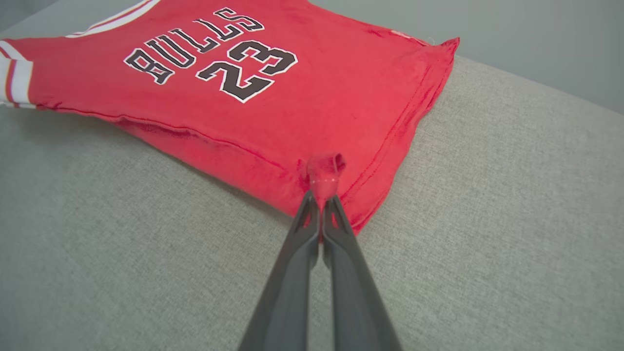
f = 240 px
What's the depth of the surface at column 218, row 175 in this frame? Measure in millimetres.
189 mm.

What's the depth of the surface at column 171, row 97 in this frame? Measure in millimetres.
223 mm.

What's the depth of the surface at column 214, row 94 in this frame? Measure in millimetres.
226 mm.

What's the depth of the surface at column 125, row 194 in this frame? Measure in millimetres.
194 mm.

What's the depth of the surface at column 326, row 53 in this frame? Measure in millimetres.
261 mm.

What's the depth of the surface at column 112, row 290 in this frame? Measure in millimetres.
164 mm.

